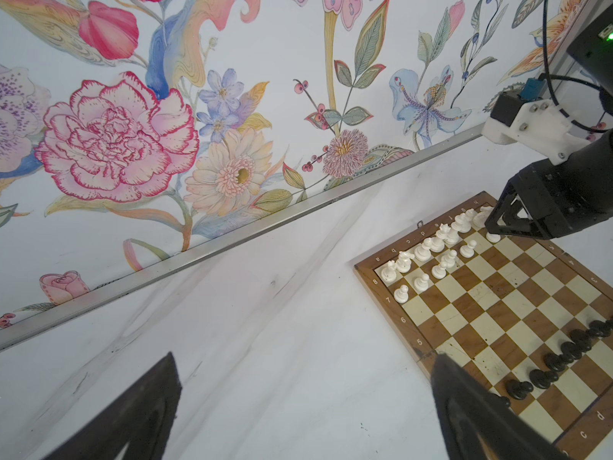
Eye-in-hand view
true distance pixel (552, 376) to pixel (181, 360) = 0.37 metres.
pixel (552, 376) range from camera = 0.24 metres.
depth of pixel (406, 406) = 0.26 metres.
